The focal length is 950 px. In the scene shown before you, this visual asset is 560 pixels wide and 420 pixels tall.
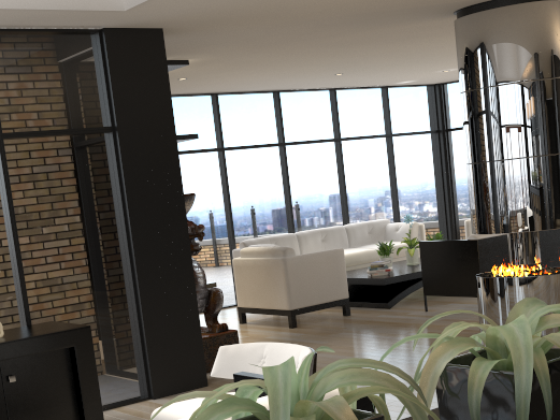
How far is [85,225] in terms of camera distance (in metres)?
6.91

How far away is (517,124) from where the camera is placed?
25.2 ft

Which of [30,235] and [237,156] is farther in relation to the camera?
[237,156]

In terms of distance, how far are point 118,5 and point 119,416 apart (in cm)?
280

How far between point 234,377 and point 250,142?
29.5ft

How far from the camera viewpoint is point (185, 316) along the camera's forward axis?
23.8 ft

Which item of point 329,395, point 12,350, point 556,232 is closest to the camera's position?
point 329,395

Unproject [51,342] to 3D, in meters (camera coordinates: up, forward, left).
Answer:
(-0.82, 5.87, 1.43)

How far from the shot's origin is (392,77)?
13.0 m

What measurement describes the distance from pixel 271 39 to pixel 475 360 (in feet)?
24.2

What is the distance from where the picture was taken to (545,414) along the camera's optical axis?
1.23m

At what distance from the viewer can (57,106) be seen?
6.84 m

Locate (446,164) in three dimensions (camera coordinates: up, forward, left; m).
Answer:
(0.68, 14.66, -2.54)

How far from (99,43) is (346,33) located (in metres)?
2.49

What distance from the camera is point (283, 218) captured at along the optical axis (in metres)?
12.9

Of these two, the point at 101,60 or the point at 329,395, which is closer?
the point at 329,395

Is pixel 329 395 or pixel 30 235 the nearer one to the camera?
pixel 329 395

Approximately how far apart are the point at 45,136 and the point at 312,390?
601 cm

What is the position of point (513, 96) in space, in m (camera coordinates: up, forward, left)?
(0.89, 7.68, -1.85)

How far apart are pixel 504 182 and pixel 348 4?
1.91 meters

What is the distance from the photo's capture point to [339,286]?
1024 cm

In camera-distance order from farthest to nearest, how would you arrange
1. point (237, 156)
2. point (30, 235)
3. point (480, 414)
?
point (237, 156)
point (30, 235)
point (480, 414)

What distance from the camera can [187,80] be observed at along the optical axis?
10.6m
